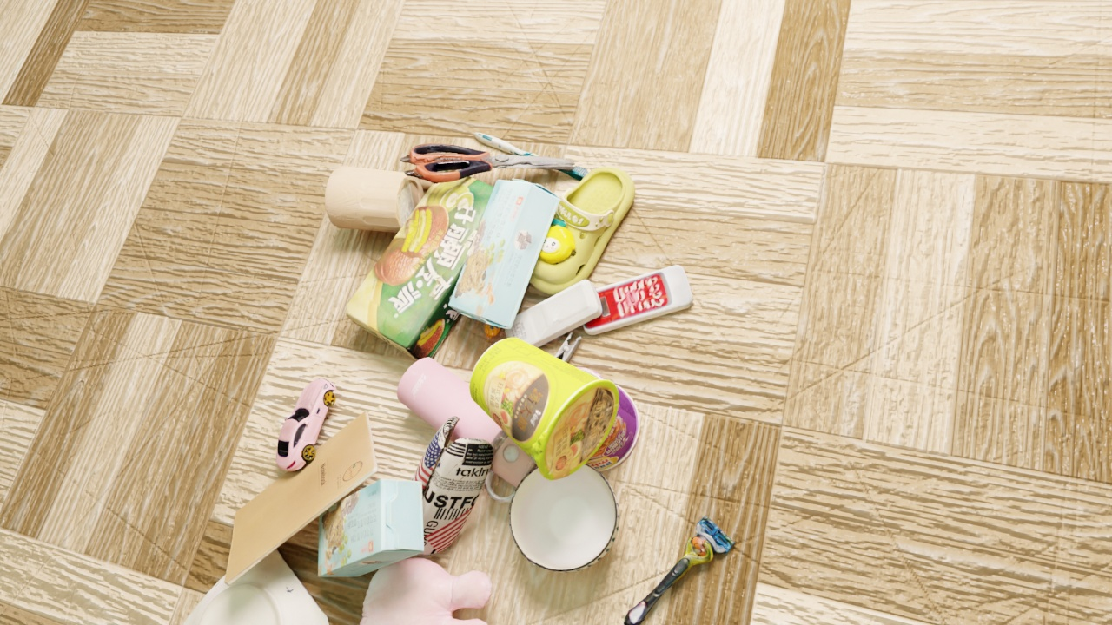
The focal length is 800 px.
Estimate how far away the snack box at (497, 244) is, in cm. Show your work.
Endpoints: (531, 182), (478, 320)
Actual span ≈ 17.8 cm
Span in the image = √((531 − 478)² + (320 − 182)²) = 148 px
Distance from the camera = focal length × actual span / span in the image = 800 × 17.8 / 148 = 96.2 cm
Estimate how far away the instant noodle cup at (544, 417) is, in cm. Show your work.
Endpoints: (495, 342), (595, 453)
Actual span ≈ 14.9 cm
Span in the image = √((595 − 495)² + (453 − 342)²) = 149 px
Distance from the camera = focal length × actual span / span in the image = 800 × 14.9 / 149 = 80.0 cm
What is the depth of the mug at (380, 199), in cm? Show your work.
Endpoints: (325, 189), (420, 199)
Actual span ≈ 13.0 cm
Span in the image = √((420 − 325)² + (199 − 189)²) = 96 px
Distance from the camera = focal length × actual span / span in the image = 800 × 13.0 / 96 = 108.3 cm
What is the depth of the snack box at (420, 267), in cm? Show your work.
Endpoints: (487, 183), (382, 339)
Actual span ≈ 24.2 cm
Span in the image = √((487 − 382)² + (339 − 183)²) = 188 px
Distance from the camera = focal length × actual span / span in the image = 800 × 24.2 / 188 = 103.0 cm
